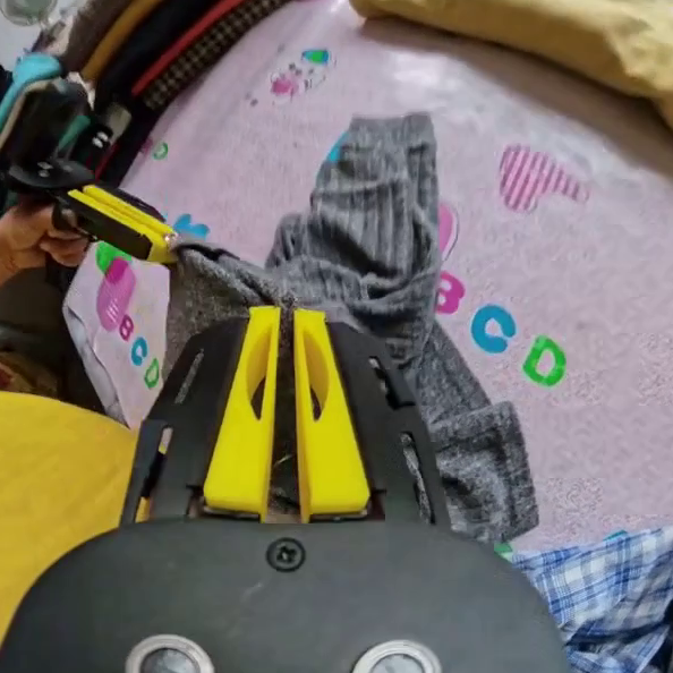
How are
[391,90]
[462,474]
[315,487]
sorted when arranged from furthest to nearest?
[391,90] → [462,474] → [315,487]

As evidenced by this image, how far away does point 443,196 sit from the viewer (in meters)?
0.330

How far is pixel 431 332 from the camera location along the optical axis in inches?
12.13

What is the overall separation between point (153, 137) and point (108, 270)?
0.351 m

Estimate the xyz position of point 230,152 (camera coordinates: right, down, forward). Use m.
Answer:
(-0.175, -0.319, 0.469)

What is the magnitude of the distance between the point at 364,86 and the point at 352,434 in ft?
1.665

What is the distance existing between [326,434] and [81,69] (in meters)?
0.973

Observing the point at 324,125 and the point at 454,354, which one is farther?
the point at 324,125

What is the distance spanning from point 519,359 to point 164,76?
909mm

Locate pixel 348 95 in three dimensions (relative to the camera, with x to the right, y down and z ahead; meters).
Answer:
(0.033, -0.359, 0.396)

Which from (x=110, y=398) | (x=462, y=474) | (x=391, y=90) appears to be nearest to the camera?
(x=462, y=474)

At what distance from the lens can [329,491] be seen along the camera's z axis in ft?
0.211

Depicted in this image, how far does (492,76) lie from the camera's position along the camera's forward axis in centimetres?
32.2

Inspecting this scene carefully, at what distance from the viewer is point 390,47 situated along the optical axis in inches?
15.07

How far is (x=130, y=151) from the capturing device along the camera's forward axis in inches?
24.06

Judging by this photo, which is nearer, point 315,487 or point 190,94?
point 315,487

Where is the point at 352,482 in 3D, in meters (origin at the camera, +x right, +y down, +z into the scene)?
(0.004, 0.032, 0.067)

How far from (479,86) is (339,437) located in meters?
0.479

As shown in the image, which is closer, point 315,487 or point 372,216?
point 315,487

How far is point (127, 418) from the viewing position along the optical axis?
466mm

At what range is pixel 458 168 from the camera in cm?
32.8

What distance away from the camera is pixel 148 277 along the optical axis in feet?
1.671

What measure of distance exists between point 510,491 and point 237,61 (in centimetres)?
86.3
